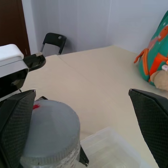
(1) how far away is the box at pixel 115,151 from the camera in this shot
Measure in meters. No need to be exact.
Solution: 0.27 m.
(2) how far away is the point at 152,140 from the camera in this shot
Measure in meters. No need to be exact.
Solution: 0.08 m.
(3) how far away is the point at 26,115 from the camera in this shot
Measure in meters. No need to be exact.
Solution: 0.08 m.
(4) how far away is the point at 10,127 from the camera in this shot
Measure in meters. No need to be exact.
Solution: 0.06 m.
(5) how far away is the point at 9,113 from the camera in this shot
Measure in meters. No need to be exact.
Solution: 0.06 m.
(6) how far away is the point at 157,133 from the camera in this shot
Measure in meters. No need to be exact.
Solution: 0.07 m.
